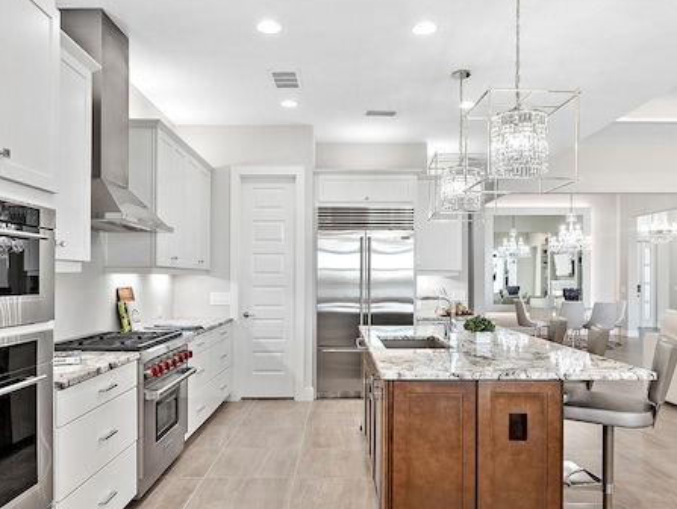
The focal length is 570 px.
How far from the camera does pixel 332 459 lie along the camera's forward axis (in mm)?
3949

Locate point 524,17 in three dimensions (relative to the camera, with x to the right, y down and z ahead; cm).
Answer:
(113, -144, 353)

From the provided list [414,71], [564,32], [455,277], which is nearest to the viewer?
[564,32]

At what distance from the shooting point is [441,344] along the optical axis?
3615mm

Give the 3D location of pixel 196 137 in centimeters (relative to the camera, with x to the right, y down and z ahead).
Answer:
(-149, -123, 603)

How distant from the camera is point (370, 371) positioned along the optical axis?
139 inches

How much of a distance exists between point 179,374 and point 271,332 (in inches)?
85.1

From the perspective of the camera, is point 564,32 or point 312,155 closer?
point 564,32

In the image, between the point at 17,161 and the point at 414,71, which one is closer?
the point at 17,161

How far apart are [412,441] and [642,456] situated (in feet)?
8.08

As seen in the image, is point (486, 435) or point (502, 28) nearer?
point (486, 435)

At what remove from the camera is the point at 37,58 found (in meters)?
2.24

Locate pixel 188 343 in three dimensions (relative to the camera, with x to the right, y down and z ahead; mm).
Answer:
(-1133, 673, 4265)

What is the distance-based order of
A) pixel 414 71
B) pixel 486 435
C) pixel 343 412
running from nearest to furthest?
1. pixel 486 435
2. pixel 414 71
3. pixel 343 412

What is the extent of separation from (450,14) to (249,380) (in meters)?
3.97

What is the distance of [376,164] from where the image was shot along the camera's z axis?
6.72 m

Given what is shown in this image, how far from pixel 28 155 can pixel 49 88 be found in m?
0.37

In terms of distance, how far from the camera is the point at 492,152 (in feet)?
10.1

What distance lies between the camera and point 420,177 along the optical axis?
6.67 meters

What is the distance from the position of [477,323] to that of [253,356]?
2833mm

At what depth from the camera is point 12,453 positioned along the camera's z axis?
1.94 meters

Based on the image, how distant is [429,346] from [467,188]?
1138mm

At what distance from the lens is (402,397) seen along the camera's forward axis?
2.48 metres
